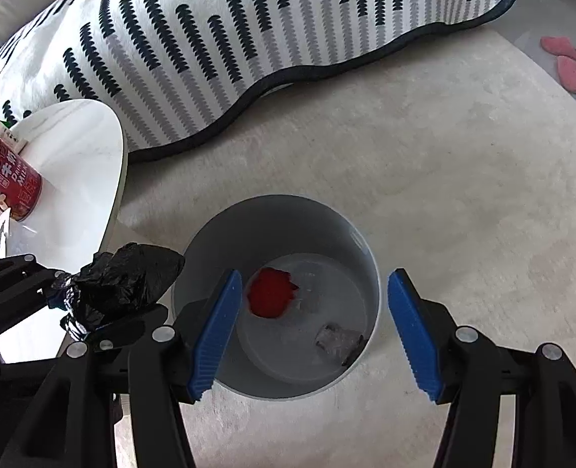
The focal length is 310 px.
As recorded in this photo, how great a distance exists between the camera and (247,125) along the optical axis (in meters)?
0.765

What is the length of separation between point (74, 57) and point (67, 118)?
22.5 centimetres

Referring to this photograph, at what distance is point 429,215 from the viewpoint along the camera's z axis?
0.593 m

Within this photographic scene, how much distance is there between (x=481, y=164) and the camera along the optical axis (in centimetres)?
61.1

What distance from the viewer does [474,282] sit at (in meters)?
0.524

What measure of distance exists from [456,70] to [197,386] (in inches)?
39.17

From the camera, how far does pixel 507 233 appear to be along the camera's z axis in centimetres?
54.2

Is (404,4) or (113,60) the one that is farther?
(404,4)

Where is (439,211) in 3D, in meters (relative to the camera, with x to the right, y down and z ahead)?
(0.316, -0.043, 0.593)

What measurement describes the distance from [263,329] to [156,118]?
0.491 m

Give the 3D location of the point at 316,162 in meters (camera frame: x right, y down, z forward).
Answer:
(0.064, -0.162, 0.687)

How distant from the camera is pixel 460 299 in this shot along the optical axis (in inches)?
20.45

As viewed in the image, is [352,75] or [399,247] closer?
[399,247]

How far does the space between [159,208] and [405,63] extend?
799 millimetres

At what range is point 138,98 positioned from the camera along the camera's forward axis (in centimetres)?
54.0

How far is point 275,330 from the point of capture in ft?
1.778

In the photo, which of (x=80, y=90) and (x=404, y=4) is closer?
(x=80, y=90)
